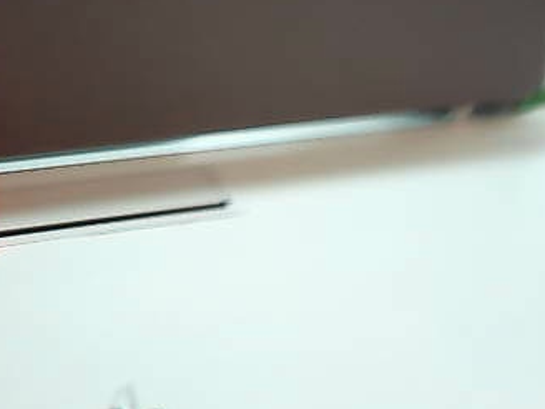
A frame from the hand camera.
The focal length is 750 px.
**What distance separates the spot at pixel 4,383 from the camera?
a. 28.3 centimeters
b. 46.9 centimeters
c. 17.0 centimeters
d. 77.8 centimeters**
b

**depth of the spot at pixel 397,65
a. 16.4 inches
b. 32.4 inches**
b

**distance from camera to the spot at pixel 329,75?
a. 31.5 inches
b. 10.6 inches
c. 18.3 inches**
a

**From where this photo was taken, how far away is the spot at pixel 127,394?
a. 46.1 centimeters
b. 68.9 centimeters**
a

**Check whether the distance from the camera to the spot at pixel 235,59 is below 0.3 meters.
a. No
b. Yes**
a

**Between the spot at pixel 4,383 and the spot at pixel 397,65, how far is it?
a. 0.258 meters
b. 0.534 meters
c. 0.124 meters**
b

